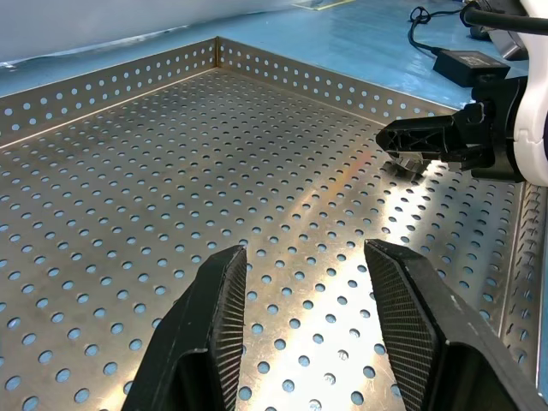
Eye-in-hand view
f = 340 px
Prompt: Quick one: depth of the spot at pixel 229,270, in centimeters?
Response: About 8.5 cm.

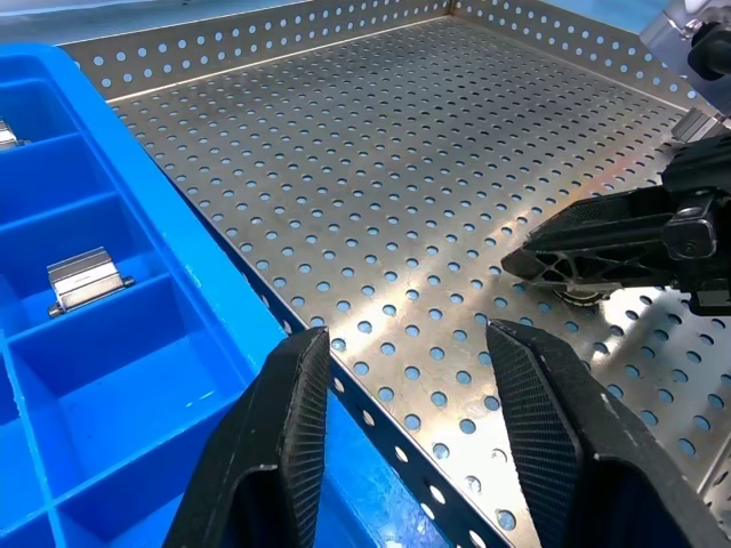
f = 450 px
Prompt: Quick one: depth of the spot at pixel 578,414, in centimeters?
Response: About 6.7 cm.

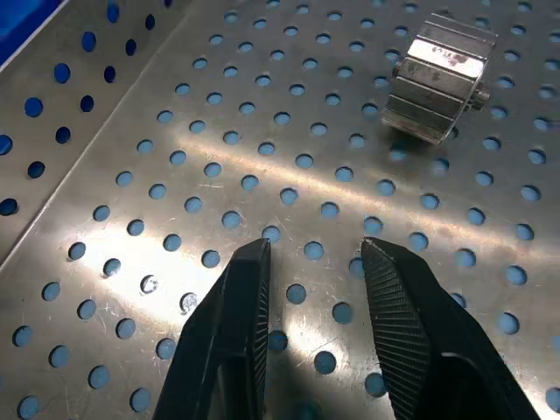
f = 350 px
Prompt: Quick one: depth of the spot at pixel 122,228, in centimeters?
Response: About 11.9 cm.

